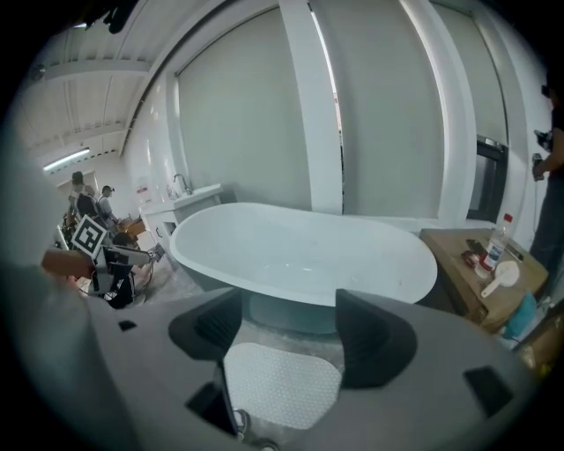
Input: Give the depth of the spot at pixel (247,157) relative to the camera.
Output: 1076 mm
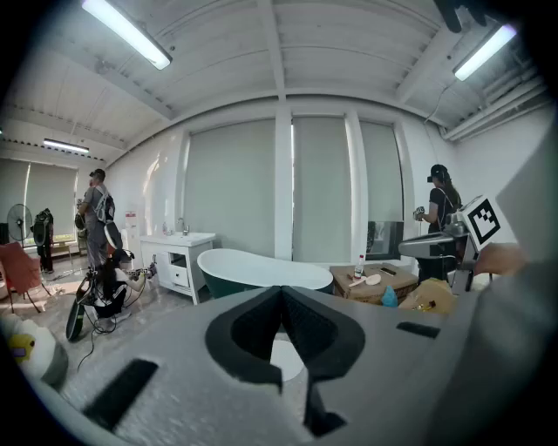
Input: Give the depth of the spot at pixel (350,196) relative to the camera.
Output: 1614 mm
